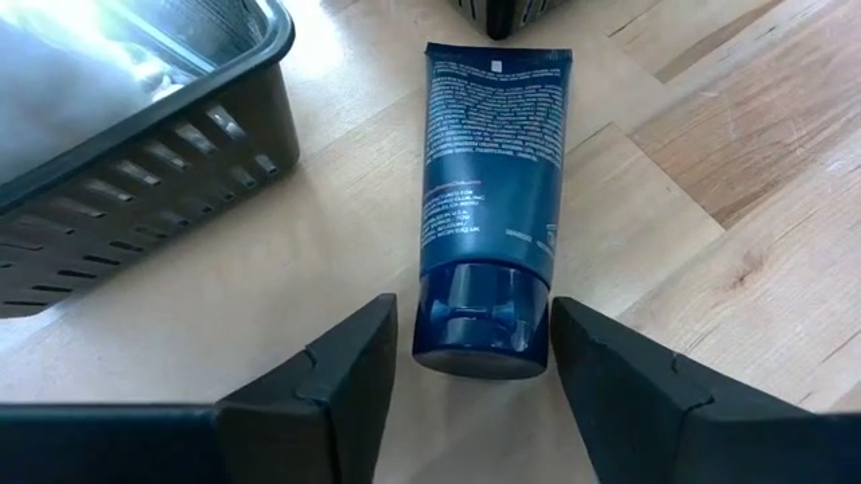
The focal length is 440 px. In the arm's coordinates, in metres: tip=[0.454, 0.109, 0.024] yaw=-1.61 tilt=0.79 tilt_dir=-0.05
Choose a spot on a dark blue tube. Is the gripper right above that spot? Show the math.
Dark blue tube: at (487, 202)
Spot straight below the gripper: (473, 322)
Offset right in the image ≈ 0.001 m
Offset up in the image ≈ 0.020 m
Image right, in the arm's axes = (cos(yaw), sin(yaw)) = (cos(-1.61), sin(-1.61)) = (-0.039, -0.999)
Image up, in the arm's axes = (-sin(yaw), cos(yaw)) = (0.999, -0.039)
Move = offset right * image right + offset up * image up = 0.001 * (-0.039, -0.999) + 0.020 * (0.999, -0.039) = (0.020, -0.002) m
Goal = tip + move = (0.454, 0.109) + (0.020, -0.002) = (0.474, 0.107) m
Length of the move = sqrt(0.020^2 + (-0.002)^2) = 0.02010 m
Lined up (within 0.02 m)? 0.02010 >= 0.02, so no
